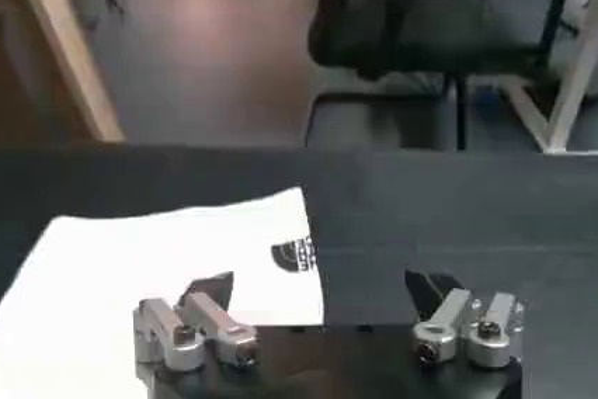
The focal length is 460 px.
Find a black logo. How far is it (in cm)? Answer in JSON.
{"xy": [294, 253], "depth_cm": 29.5}
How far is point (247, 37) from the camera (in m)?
2.671
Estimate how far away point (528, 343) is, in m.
0.238
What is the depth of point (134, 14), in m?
3.029
